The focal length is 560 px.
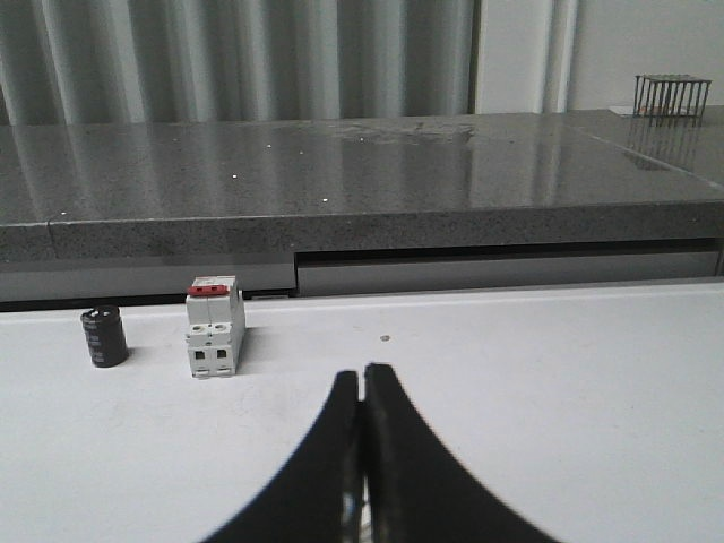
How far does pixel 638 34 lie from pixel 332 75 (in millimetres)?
589

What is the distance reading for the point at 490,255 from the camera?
60.3cm

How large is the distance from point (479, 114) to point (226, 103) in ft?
1.611

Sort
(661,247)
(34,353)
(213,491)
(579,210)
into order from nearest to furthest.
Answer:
(213,491) → (34,353) → (579,210) → (661,247)

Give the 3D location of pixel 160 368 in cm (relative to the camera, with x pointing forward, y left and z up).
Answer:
(47.4, 16.8, -9.3)

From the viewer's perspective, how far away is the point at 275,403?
42.9cm

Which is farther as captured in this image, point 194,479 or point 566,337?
point 566,337

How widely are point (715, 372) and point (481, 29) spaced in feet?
2.550

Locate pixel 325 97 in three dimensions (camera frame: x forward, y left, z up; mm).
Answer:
(1068, 64, 307)

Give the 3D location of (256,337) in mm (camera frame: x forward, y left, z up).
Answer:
(517, 95, -74)

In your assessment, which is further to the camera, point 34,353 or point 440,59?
point 440,59

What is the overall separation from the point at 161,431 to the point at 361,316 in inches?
8.69

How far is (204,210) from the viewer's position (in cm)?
56.3

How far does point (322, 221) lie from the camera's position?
0.550m

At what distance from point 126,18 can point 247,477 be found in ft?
2.967

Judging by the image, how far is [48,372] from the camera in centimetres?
47.1

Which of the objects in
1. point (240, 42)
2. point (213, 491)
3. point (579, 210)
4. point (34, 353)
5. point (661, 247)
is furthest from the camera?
point (240, 42)

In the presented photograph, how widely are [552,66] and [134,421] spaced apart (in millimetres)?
980

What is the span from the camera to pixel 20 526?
0.325 m

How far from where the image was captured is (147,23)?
3.293ft

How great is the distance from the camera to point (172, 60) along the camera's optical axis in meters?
1.042

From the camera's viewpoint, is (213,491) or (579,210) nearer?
(213,491)

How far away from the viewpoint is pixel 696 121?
99.7 cm
